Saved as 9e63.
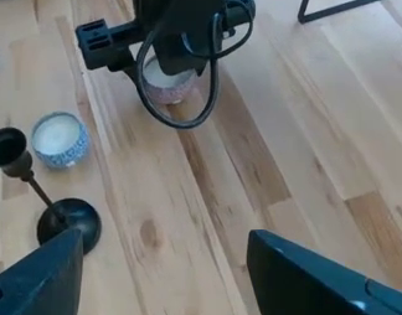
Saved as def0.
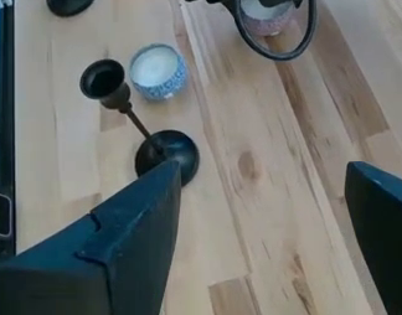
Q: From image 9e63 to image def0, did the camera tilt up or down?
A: Down.
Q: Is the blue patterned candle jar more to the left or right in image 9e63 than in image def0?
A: Left.
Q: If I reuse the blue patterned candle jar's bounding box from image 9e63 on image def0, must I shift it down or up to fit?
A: Up.
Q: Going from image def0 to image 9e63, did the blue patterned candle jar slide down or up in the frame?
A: Down.
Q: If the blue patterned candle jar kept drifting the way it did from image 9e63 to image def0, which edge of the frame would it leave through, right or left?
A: Right.
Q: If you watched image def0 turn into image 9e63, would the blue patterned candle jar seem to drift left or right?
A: Left.
